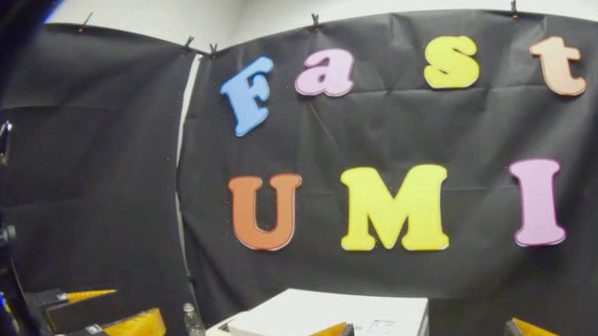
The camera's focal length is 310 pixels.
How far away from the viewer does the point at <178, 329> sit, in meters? 1.037 m
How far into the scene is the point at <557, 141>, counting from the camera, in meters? 0.671 m
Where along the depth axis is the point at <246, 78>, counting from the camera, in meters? 1.234 m
